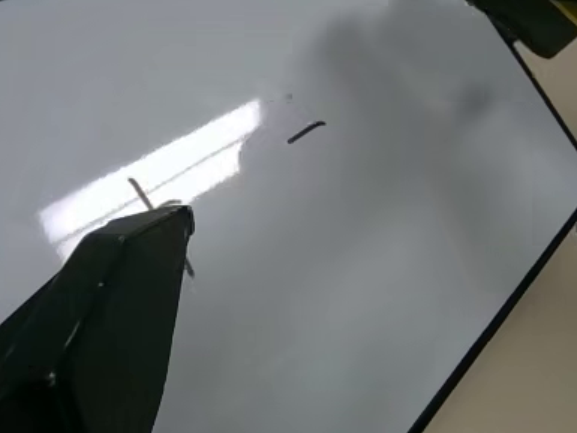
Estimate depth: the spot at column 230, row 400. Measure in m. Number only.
0.182
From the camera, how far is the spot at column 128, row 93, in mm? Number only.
194
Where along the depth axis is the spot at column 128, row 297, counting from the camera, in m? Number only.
0.077
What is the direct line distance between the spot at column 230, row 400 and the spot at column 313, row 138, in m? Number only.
0.098
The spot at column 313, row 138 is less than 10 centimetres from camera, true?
no
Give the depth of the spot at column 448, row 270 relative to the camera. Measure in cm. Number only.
23.6
